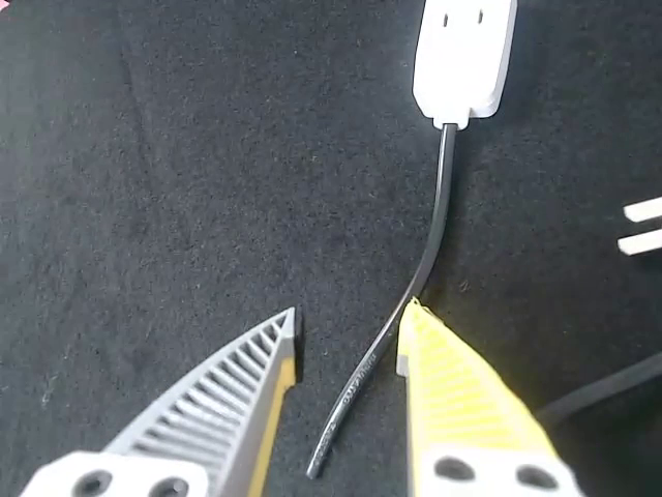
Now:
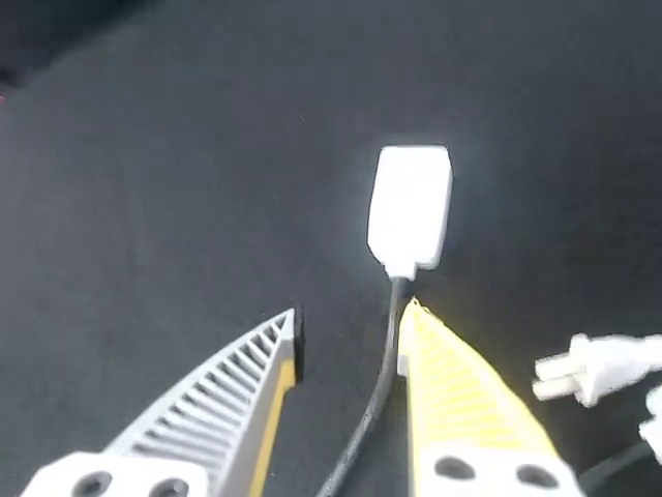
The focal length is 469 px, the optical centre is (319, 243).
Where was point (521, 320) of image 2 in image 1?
[607, 165]
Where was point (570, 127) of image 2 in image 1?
out of view
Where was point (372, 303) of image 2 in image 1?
[415, 158]
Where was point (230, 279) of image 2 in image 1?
[251, 143]
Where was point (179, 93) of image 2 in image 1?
out of view
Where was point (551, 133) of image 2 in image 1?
out of view
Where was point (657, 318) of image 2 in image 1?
out of view
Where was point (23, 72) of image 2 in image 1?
out of view
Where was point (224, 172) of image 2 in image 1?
[248, 29]
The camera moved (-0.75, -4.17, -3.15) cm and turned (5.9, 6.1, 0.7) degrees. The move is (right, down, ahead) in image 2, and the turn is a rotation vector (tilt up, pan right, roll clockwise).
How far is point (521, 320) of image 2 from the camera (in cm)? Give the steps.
Match in image 1: (607, 165)
Lens distortion: small
Corrected for the turn = (607, 165) rotated by (-5.9, -6.1, -0.7) degrees = (539, 214)
Shift in y = 214 − 320 = -106 px
Pixels from centre = 214 − 243 = -29 px
Depth = (focal length × move down − pixels from centre × move ahead) / shift = (469 × (-4.17) − (-29) × (-3.15)) / (-106) = (-1955.73 − 91.35) / (-106) = -2047.08 / (-106) = 19.3 cm
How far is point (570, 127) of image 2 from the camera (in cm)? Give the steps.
Match in image 1: out of view, so can't triangulate
Depth ≈ 22.3 cm
